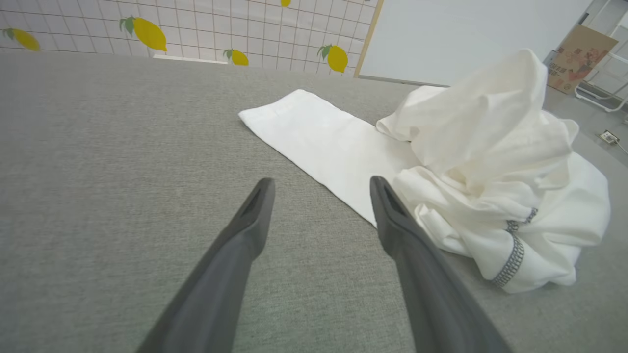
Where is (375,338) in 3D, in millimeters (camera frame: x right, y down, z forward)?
(34, 94, 128)

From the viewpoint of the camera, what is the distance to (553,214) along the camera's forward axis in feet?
0.515

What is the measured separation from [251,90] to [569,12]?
1651 millimetres

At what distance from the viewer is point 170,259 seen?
5.22 inches

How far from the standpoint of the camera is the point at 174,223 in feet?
0.481

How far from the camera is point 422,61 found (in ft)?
3.659

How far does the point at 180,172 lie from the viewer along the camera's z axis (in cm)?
17.3

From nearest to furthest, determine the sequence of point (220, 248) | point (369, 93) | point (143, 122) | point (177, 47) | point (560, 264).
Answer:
1. point (220, 248)
2. point (560, 264)
3. point (143, 122)
4. point (369, 93)
5. point (177, 47)

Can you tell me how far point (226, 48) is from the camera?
75.5cm

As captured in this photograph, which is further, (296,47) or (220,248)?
(296,47)

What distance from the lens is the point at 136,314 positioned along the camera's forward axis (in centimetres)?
11.3

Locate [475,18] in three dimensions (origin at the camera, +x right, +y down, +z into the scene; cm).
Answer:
(70.2, -65.1, 100.7)

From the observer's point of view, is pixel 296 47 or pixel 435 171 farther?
pixel 296 47

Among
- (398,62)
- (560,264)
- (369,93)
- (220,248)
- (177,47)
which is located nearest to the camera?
(220,248)

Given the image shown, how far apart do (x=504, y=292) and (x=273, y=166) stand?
19.1cm

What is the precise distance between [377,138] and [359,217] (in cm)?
10.2

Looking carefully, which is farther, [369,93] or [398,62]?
[398,62]

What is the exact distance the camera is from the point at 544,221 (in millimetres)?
153

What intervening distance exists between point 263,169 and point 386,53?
106.3 cm

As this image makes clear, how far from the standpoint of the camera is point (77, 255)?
12.4 centimetres

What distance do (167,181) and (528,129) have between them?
245 mm

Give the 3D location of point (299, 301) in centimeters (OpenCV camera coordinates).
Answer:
(-0.8, 7.5, 13.2)

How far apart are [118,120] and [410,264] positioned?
24.4 centimetres
